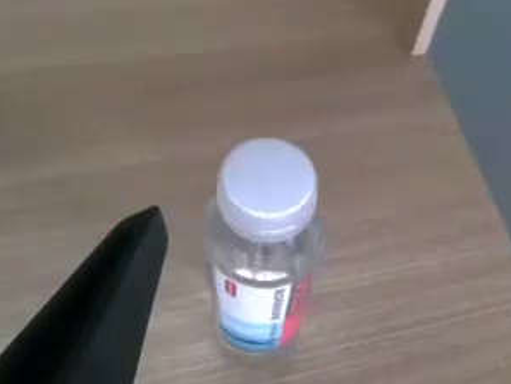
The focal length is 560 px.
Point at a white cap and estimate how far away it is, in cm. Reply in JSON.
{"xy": [265, 195], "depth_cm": 21.9}
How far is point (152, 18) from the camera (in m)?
0.50
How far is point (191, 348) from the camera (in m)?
0.39
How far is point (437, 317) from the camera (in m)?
0.43
